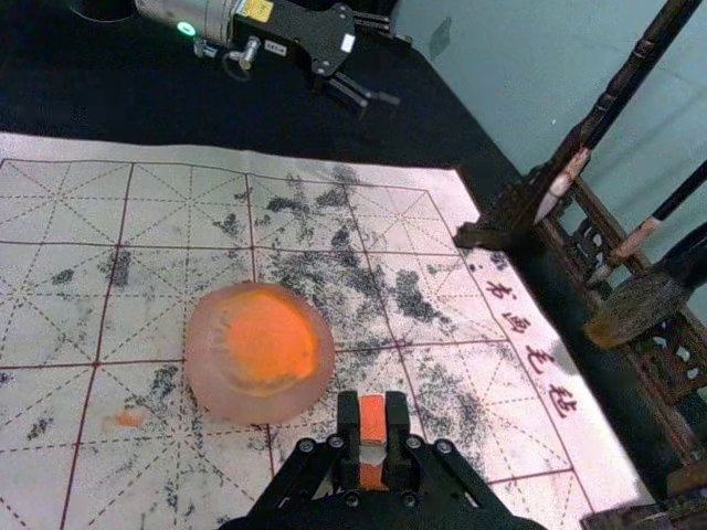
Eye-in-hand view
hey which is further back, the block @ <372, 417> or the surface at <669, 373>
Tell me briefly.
Probably the surface at <669, 373>.
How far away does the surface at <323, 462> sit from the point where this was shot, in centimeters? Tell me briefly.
Close to 13.6 cm.
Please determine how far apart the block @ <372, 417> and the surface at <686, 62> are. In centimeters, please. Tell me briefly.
I'd say 43.7 cm.
